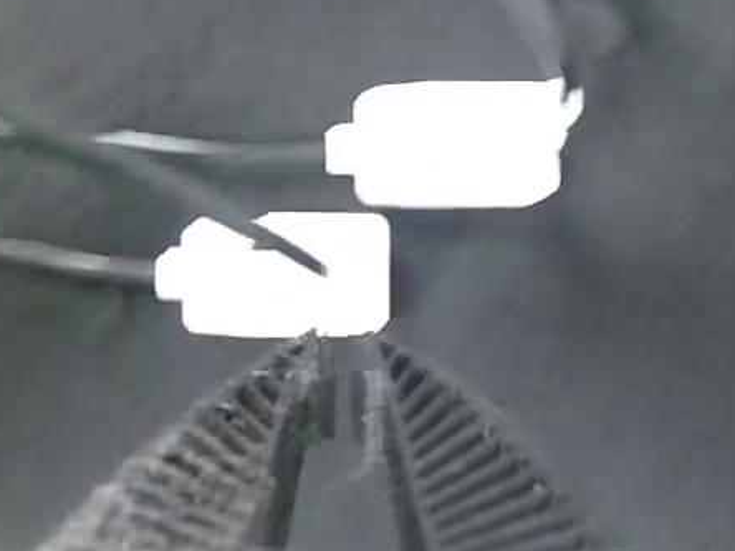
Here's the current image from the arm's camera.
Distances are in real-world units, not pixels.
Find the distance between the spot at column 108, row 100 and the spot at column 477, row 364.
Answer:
119 millimeters
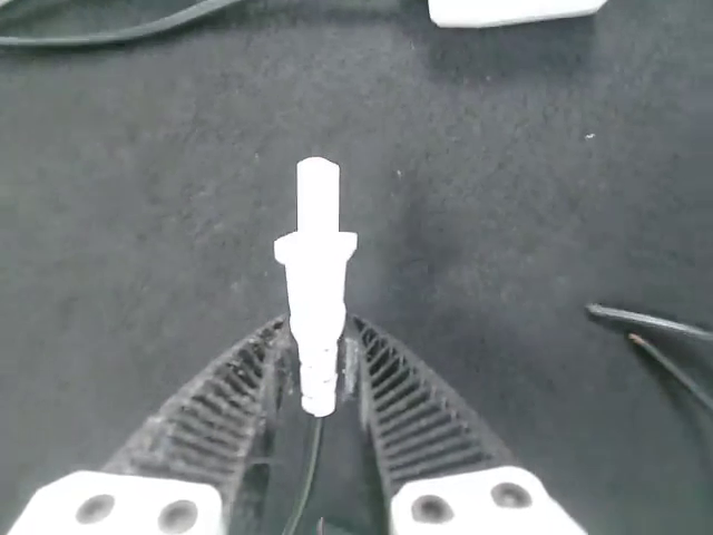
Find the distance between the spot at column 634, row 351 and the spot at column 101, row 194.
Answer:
164 millimeters
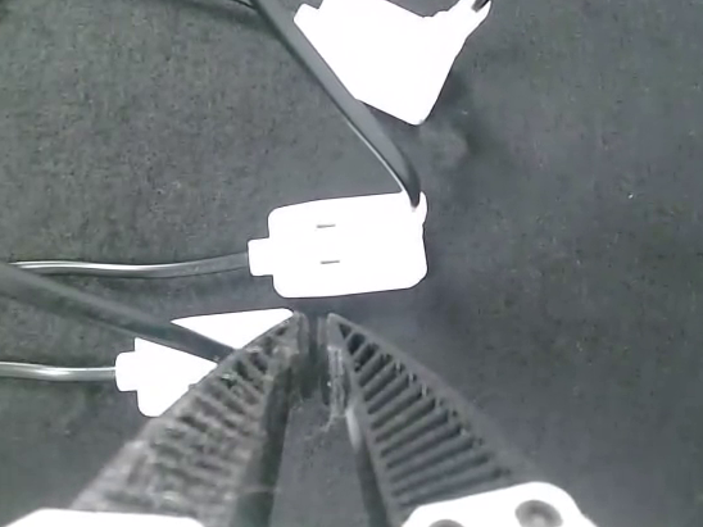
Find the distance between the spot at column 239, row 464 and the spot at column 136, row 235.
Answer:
124 millimeters
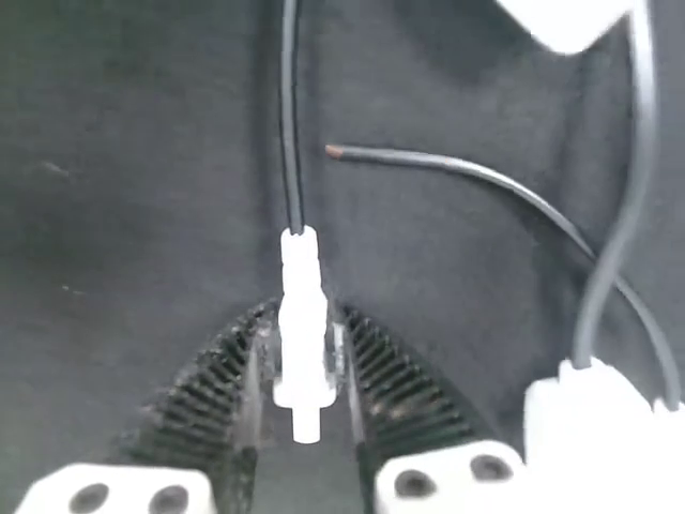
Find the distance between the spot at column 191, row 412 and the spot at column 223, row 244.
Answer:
46 millimeters
